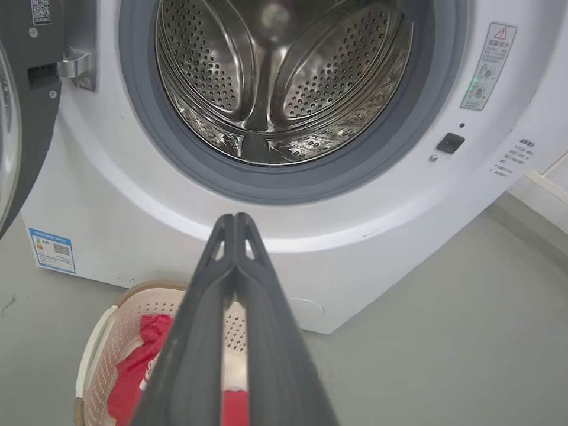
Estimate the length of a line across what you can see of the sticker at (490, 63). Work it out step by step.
Real size ≈ 8.0 cm
Endpoints: (474, 109), (504, 25)
Size in the image = √((504 − 474)² + (109 − 25)²) = 89 px
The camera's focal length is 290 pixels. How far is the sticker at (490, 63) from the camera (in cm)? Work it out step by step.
Distance = focal length × real size / size in the image = 290 × 8.0 / 89 = 26.1 cm
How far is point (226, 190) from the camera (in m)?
0.404
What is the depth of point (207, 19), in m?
0.609
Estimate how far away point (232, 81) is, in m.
0.689
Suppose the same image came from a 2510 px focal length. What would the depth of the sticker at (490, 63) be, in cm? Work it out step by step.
Distance = focal length × real size / size in the image = 2510 × 8.0 / 89 = 225.6 cm
